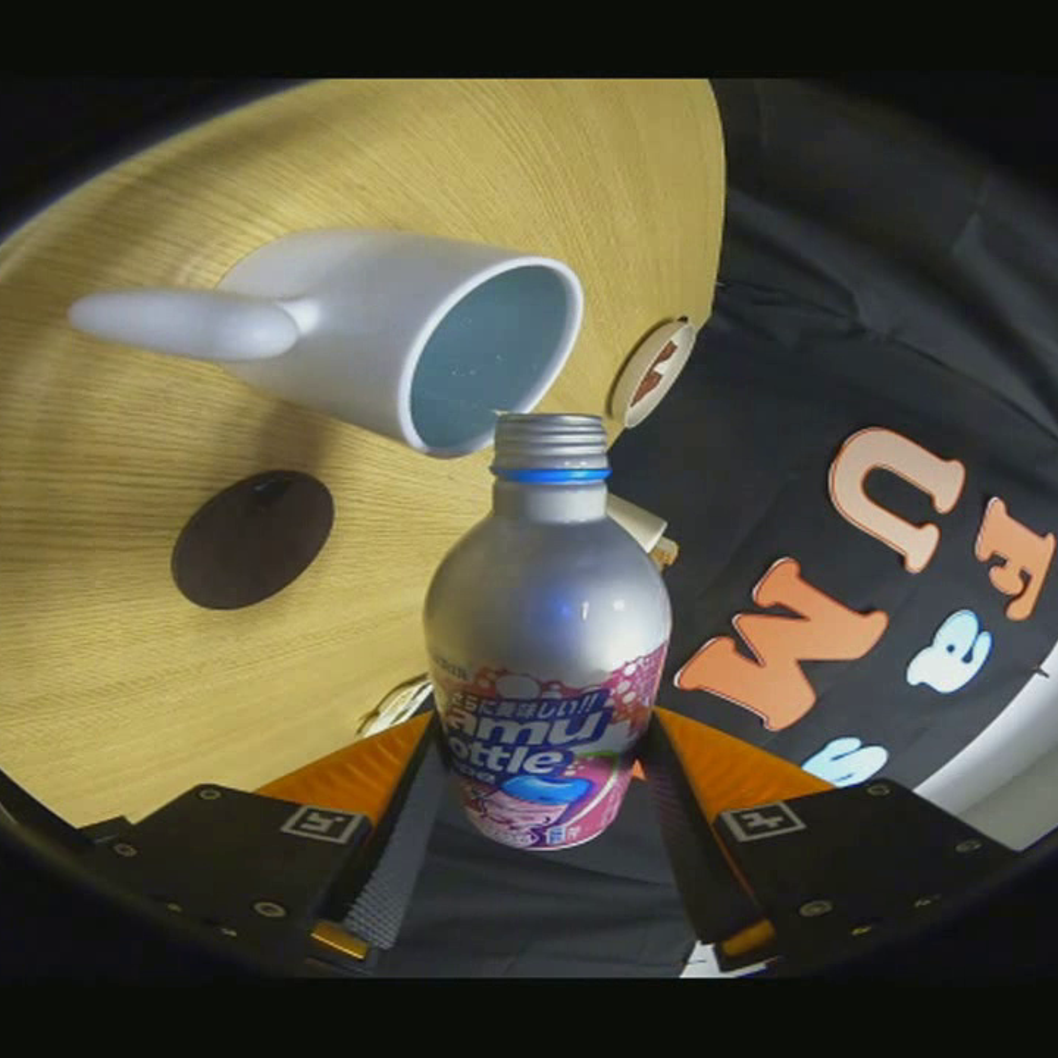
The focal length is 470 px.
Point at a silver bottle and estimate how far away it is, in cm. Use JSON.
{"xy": [548, 597], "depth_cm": 10.2}
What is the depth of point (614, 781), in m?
0.127
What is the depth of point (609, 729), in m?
0.113
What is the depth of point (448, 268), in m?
0.089
